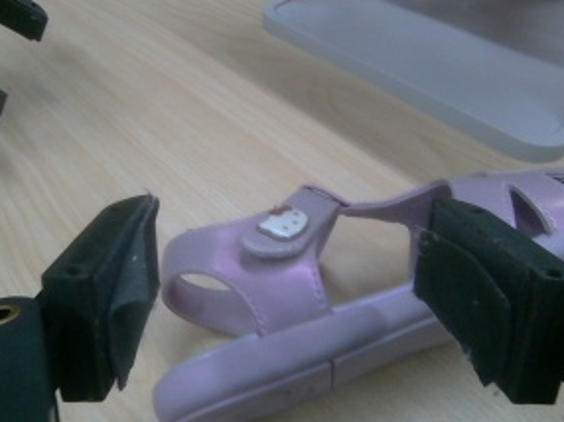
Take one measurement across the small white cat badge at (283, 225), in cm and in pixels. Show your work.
Real span ~ 1.5 cm
Edge pixels: (264, 233), (307, 217)
Span in the image = sqrt((307 - 264)**2 + (233 - 217)**2) = 46 px
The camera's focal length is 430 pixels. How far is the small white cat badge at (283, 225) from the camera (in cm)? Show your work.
Distance = focal length * real span / span in the image = 430 * 1.5 / 46 = 14.0 cm
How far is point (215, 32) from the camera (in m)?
0.341
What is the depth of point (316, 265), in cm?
12.8
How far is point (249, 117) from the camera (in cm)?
27.1
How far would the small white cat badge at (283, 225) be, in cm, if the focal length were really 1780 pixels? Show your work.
Distance = focal length * real span / span in the image = 1780 * 1.5 / 46 = 58.0 cm
